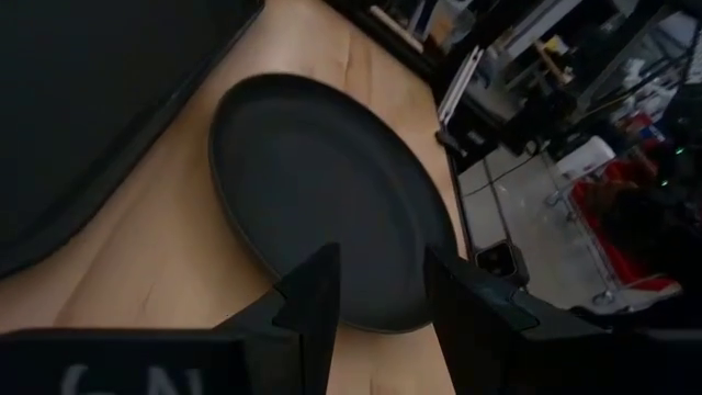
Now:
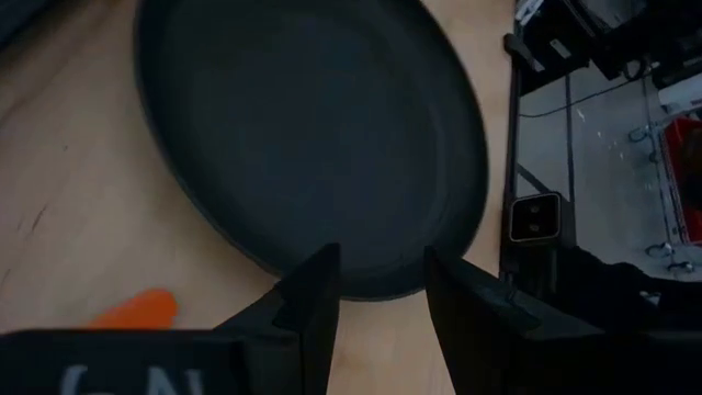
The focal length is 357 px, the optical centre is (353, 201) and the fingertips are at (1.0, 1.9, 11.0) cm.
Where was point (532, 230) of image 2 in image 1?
[496, 273]
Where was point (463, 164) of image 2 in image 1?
[434, 227]
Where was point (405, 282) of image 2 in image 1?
[408, 321]
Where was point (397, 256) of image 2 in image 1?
[399, 302]
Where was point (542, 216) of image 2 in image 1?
[500, 262]
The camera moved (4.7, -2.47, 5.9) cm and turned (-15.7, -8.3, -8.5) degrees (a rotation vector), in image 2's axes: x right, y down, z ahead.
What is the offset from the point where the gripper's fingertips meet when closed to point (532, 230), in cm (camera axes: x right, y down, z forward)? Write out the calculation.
In image 1: (496, 273)
Lens distortion: small
Without the rotation = (496, 273) rotated by (15.7, 8.3, 8.5) degrees = (550, 201)
Disparity in y = 201 - 230 = -29 px
Pixels from centre = 201 - 201 = 0 px
Depth = (focal length * move down - pixels from centre * move ahead) / disparity = (357 * (-2.47) - 0 * 5.9) / (-29) = (-881.79 - 0) / (-29) = -881.79 / (-29) = 30.4 cm
Right of the camera: about 15.4 cm
Down from the camera: about 2.6 cm
Offset = (right, down, depth) - fingertips = (15.4, 2.6, 30.4) - (1.0, 1.9, 11.0) = (14.4, 0.7, 19.4) cm
Between the fingers? no
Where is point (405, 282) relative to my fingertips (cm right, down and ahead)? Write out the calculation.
In image 1: (408, 321)
Lens distortion: small
Without the rotation = (408, 321) rotated by (15.7, 8.3, 8.5) degrees = (447, 231)
Disparity in y = 231 - 282 = -51 px
Pixels from centre = 231 - 201 = 30 px
Depth = (focal length * move down - pixels from centre * move ahead) / disparity = (357 * (-2.47) - 30 * 5.9) / (-51) = (-881.79 - 177) / (-51) = -1058.79 / (-51) = 20.8 cm
Right of the camera = (x - centre x) * depth / focal length = (405 - 353) * 20.8 / 357 = 3.0 cm
Down from the camera = (y - centre y) * depth / focal length = (282 - 201) * 20.8 / 357 = 4.7 cm
Offset = (right, down, depth) - fingertips = (3.0, 4.7, 20.8) - (1.0, 1.9, 11.0) = (2.0, 2.8, 9.8) cm
Between the fingers? no
